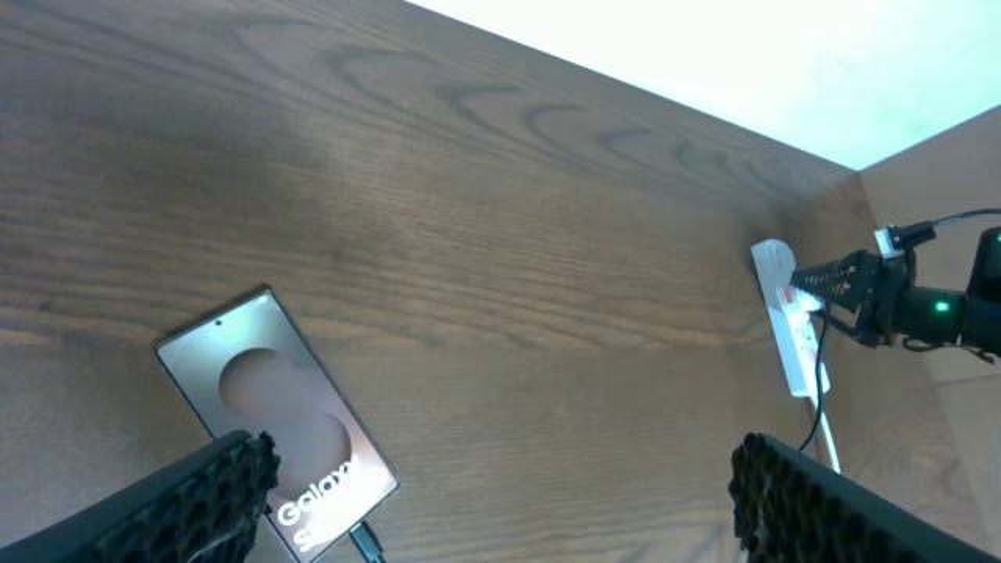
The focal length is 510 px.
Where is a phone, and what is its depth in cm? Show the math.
Position in the image: (241, 365)
Endpoints: (208, 314), (351, 526)
Size in the image = sqrt((351 - 208)**2 + (526 - 314)**2) = 256 px
True size ~ 16.2 cm
Distance from the camera = focal length * true size / size in the image = 510 * 16.2 / 256 = 32.3 cm
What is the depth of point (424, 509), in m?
0.362
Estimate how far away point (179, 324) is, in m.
0.317
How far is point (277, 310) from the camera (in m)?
0.340
